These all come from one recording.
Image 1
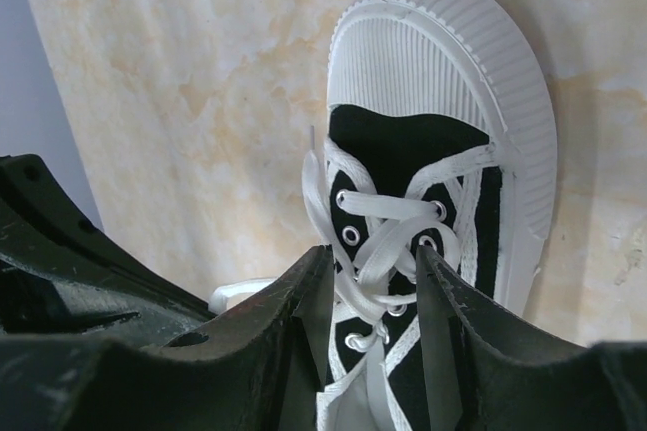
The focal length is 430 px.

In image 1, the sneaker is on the right.
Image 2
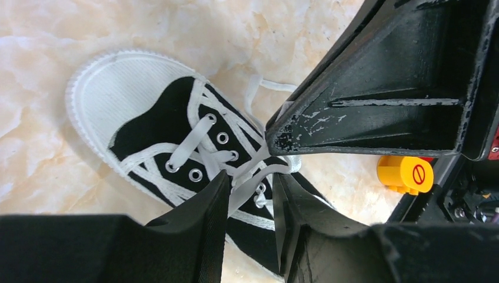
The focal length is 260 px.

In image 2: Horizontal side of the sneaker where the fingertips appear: right
